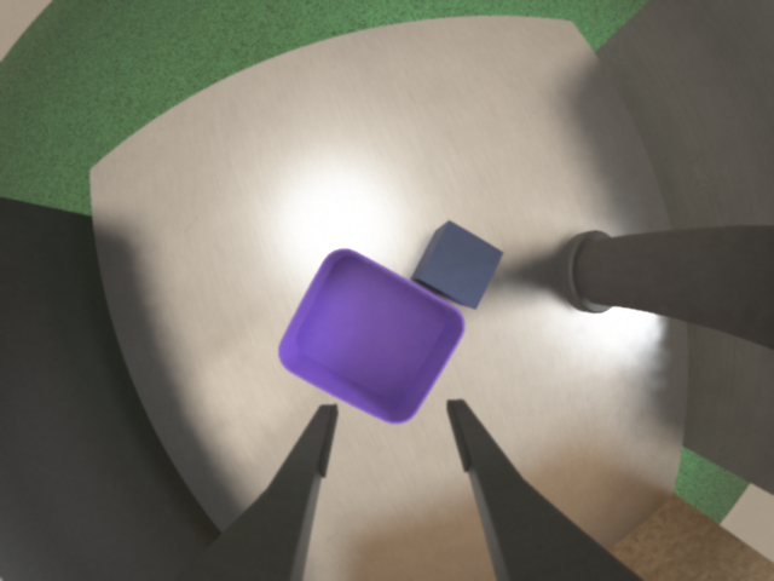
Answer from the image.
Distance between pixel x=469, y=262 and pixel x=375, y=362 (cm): 12.4
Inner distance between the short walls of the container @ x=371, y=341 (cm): 11.5
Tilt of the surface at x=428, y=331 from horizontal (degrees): 0
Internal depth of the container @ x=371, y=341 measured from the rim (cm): 5.1
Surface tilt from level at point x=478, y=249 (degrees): 0
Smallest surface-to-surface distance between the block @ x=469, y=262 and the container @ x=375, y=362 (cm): 0.5
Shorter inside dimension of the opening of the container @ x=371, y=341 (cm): 10.1
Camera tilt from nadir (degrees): 4
